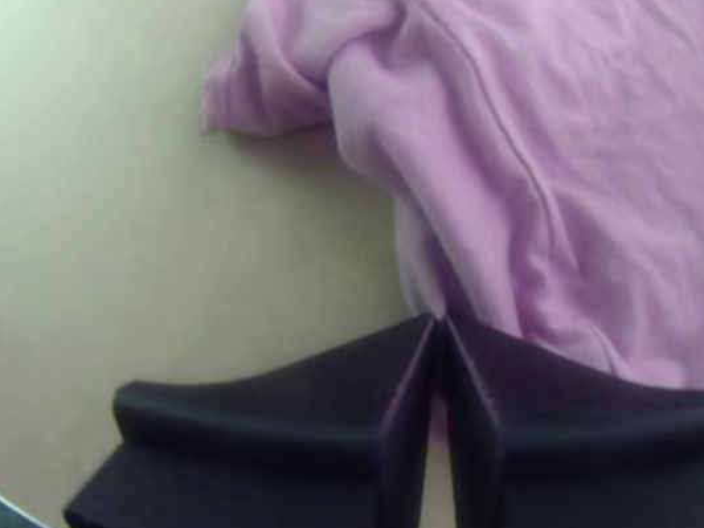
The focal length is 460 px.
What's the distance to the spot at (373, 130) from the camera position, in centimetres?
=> Roughly 10.1 cm.
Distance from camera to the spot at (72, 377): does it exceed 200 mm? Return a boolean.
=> false
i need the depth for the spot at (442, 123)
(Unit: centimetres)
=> The camera is 10.3 cm from the spot at (442, 123).
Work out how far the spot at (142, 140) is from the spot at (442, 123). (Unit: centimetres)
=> 9.5 cm or so.
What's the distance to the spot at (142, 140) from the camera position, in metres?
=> Roughly 0.132 m.
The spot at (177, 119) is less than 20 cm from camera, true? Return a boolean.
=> true
